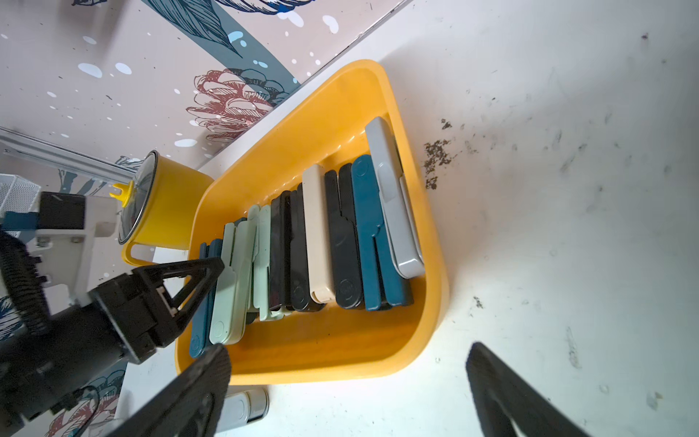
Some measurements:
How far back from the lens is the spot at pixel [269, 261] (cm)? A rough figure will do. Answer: 29 centimetres
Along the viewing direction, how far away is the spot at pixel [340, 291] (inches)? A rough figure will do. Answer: 9 inches
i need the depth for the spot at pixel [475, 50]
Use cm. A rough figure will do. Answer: 24 centimetres
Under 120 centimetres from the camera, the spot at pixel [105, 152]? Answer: Yes
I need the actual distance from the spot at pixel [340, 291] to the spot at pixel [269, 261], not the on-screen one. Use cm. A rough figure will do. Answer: 11 centimetres
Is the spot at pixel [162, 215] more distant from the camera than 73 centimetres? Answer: No
